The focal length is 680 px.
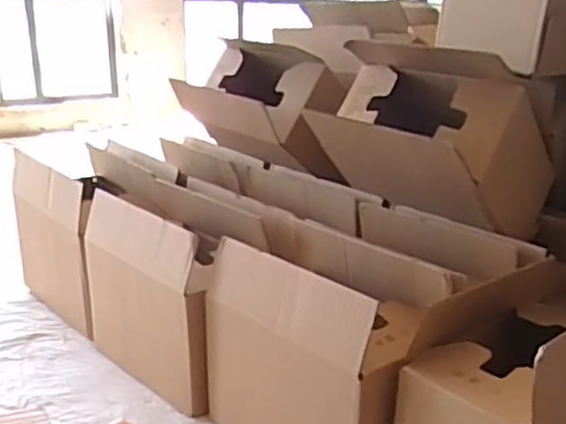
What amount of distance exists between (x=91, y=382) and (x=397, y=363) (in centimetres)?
44.1

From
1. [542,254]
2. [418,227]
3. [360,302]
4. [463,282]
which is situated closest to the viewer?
[360,302]

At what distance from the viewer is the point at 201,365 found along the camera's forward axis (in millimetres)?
769

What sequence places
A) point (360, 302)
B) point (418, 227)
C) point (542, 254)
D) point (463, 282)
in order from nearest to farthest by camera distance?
point (360, 302), point (463, 282), point (542, 254), point (418, 227)

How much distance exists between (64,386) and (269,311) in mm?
335

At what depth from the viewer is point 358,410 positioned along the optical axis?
1.903 feet

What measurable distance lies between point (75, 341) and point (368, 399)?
0.525m

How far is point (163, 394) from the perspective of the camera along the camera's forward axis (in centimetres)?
80.7

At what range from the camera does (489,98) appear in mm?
746

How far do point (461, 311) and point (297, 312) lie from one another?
152mm

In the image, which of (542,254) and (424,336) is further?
(542,254)

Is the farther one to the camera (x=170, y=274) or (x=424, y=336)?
(x=170, y=274)

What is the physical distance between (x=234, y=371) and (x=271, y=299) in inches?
4.56

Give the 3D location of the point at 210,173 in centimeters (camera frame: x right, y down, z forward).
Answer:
(-11.4, -5.7, 110.6)

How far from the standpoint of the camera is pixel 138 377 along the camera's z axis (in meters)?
0.855

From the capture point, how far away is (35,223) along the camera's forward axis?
1032 mm

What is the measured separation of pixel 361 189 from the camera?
0.909 metres

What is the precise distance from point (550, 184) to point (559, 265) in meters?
0.178

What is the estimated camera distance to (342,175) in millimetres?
907

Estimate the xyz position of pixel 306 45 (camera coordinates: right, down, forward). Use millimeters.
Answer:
(39, -255, 1105)

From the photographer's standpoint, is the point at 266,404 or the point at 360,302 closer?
the point at 360,302

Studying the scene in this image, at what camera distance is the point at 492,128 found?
74.8 centimetres

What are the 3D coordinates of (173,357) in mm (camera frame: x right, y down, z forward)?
(-124, 167, 770)
